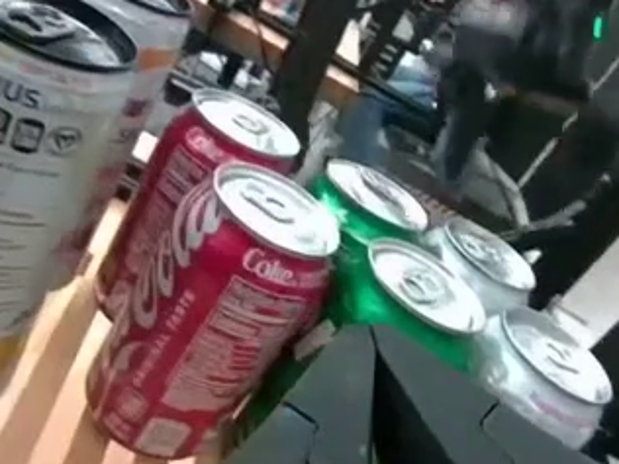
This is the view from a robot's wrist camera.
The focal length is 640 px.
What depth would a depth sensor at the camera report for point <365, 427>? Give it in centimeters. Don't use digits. Seven centimetres.
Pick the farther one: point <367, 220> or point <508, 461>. Point <367, 220>.
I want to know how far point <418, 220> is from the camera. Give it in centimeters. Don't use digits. Thirty centimetres.
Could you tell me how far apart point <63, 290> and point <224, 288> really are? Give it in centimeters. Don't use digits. Fourteen centimetres.
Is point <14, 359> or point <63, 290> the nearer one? Point <14, 359>.
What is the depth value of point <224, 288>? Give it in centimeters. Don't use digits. Twenty-three centimetres.
